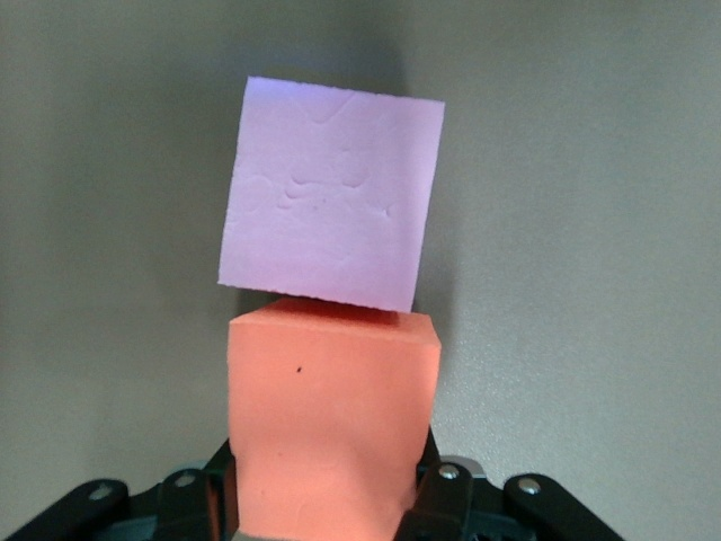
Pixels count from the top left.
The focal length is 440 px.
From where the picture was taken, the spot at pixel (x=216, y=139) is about 18.9 cm away.
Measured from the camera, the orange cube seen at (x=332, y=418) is 11.8 cm away.
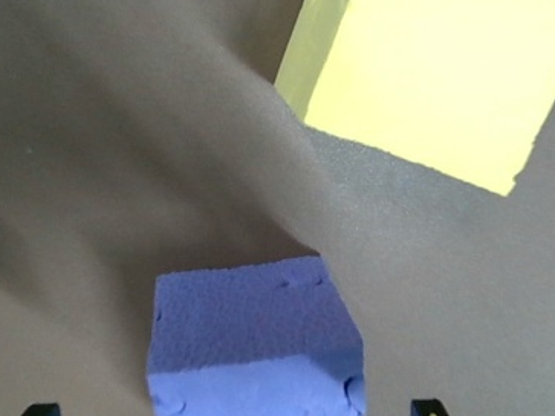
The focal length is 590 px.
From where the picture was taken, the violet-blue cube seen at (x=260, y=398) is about 16.3 cm away.
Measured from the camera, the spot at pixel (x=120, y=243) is 20.5 cm away.
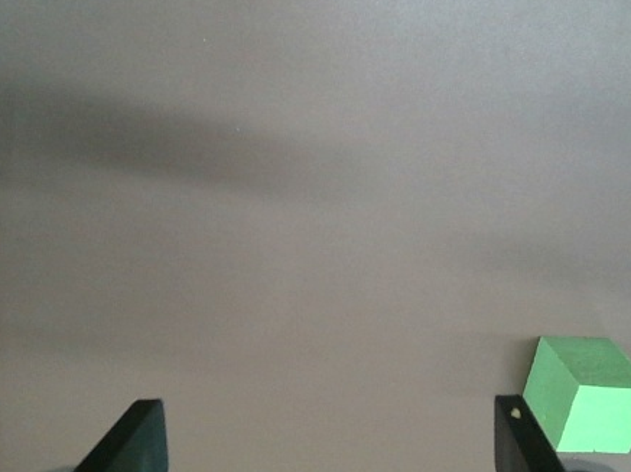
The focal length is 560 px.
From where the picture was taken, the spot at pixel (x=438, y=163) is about 35.6 cm away.
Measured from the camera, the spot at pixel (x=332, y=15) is 31.5 cm away.
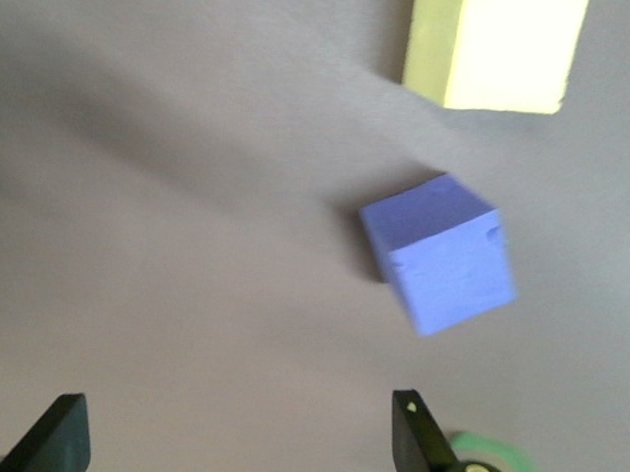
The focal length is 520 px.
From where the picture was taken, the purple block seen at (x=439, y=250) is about 28.3 cm away.
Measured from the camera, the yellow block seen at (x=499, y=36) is 23.9 cm away.
